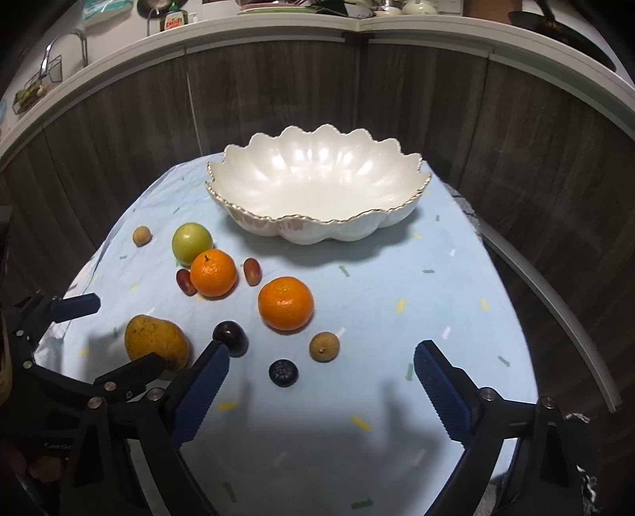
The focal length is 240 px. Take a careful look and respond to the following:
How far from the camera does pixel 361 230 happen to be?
21.5cm

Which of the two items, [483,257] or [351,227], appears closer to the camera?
[351,227]

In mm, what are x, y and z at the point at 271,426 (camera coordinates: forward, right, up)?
(145, -35, -108)

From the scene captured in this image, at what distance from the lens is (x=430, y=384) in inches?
3.48

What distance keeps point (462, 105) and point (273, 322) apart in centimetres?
47.3

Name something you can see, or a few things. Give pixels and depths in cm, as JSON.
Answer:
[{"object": "dark plum", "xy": [230, 335], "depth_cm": 17.2}, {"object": "blueberry", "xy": [283, 372], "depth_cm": 16.4}, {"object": "small brown fruit", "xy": [324, 346], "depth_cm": 17.2}]

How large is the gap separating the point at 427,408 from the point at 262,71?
66.1 cm

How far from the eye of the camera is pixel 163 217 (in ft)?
1.010

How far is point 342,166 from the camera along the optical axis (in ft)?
1.220

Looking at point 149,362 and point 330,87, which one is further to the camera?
point 330,87

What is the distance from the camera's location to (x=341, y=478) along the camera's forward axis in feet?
0.389

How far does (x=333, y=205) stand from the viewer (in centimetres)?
31.2

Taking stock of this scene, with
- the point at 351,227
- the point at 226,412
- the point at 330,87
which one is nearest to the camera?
the point at 226,412

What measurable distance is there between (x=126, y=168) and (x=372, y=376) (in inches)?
25.41

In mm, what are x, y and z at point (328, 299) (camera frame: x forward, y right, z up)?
(221, 6, -24)

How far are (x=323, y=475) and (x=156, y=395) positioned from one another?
12.5cm

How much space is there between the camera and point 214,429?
13.9 cm

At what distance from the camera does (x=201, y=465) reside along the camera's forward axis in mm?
118
